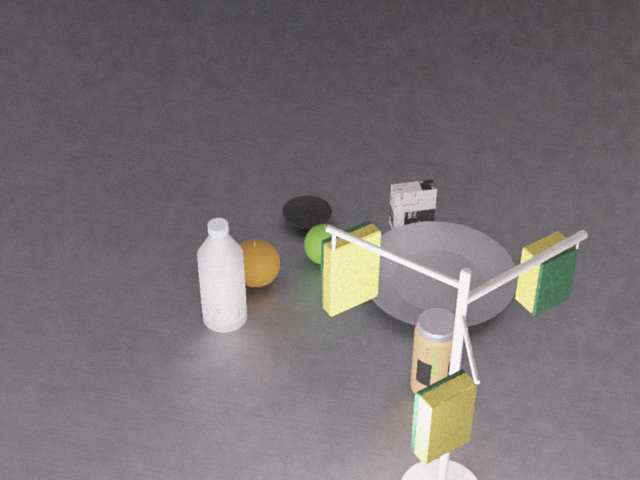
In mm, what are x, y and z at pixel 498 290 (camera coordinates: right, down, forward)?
(286, 81, 1876)

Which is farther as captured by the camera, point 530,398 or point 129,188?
point 129,188

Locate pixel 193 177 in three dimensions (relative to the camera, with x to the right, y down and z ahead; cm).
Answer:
(-22.8, -11.3, 211.0)

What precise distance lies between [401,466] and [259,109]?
2.889 feet

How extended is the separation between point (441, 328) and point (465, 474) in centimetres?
20.2

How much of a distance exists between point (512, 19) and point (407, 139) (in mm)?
492

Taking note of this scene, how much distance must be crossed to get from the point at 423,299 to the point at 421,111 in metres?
0.518

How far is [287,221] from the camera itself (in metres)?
1.993

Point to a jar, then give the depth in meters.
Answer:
(432,347), 1.639 meters

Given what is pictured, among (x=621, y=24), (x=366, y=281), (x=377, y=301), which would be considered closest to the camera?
(x=366, y=281)

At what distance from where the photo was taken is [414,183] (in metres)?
1.963

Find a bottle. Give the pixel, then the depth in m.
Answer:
(222, 279), 1.749 m

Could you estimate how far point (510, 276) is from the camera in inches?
53.71

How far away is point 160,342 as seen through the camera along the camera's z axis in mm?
1809

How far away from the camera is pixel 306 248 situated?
1.917 m

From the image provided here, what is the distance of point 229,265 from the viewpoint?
1.738 meters

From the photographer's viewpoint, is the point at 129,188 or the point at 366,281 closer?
the point at 366,281

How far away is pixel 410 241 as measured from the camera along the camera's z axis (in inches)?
77.39

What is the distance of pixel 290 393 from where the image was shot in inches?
68.22
